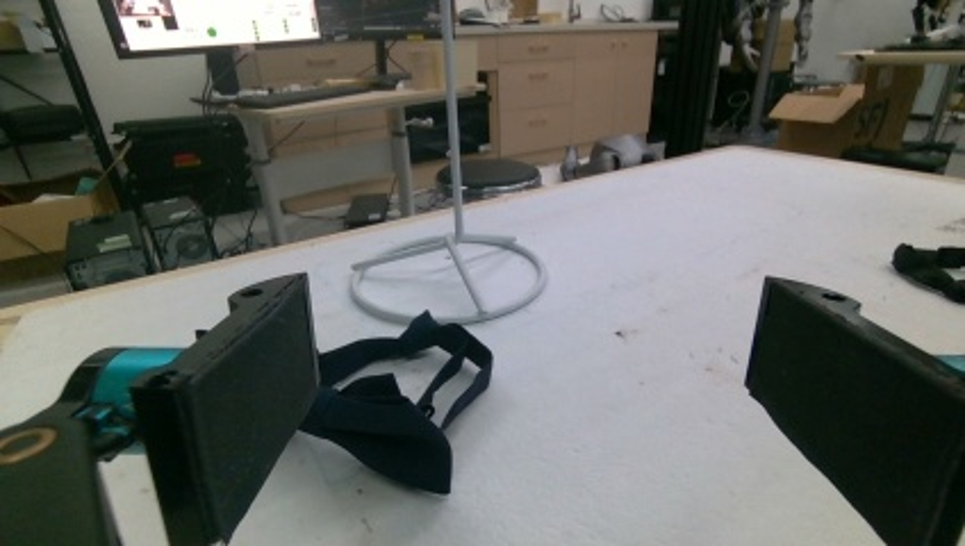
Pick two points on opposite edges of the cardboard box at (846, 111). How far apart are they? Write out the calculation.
Real size ≈ 56.9 cm
Edge pixels: (775, 120), (911, 104)
Apparent size = sqrt((911 - 775)^2 + (120 - 104)^2) = 137 px
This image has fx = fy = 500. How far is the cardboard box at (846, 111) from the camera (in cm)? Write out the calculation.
Distance = focal length * real size / apparent size = 500 * 56.9 / 137 = 207.7 cm
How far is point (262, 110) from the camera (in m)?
1.318
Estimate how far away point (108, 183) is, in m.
2.078
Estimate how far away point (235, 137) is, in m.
2.379
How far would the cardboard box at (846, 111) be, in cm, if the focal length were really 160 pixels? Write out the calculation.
Distance = focal length * real size / apparent size = 160 * 56.9 / 137 = 66.5 cm
